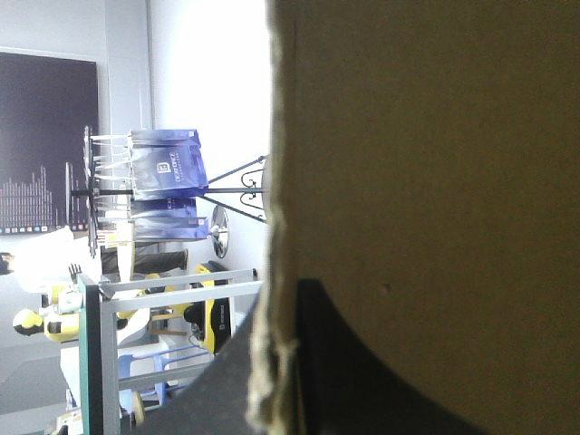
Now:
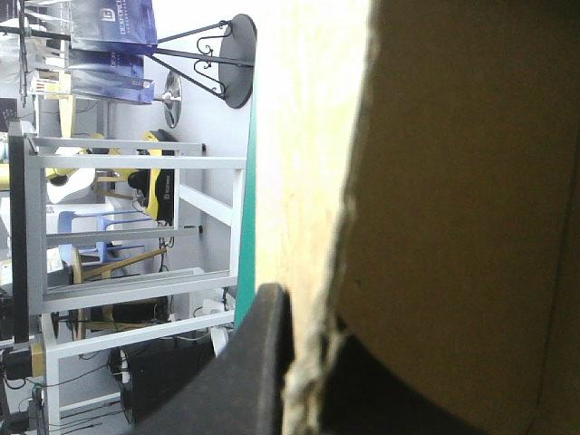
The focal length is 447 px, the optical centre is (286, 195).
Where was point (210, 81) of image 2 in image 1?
[256, 209]
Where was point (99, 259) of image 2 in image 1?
[158, 403]
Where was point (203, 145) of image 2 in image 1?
[254, 270]
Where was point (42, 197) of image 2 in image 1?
[113, 340]
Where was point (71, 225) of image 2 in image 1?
[129, 368]
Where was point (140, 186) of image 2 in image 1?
[196, 319]
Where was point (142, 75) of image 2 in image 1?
[196, 214]
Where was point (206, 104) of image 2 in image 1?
[253, 231]
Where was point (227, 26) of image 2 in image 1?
[265, 160]
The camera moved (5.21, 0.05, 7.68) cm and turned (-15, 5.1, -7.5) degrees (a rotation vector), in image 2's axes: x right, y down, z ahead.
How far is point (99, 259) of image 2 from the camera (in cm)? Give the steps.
In image 1: (158, 403)
Lens distortion: small
Corrected for the turn = (158, 403) rotated by (15, -5.1, 7.5) degrees = (108, 258)
Disparity in x = 108 - 99 = 9 px, too small to triangulate
Estimated depth: about 381.6 cm
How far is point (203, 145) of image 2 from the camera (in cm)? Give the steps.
In image 1: (254, 270)
Lens distortion: small
Corrected for the turn = (254, 270) rotated by (15, -5.1, 7.5) degrees = (212, 145)
Disparity in x = 212 - 203 = 9 px, too small to triangulate
Estimated depth: about 342.0 cm
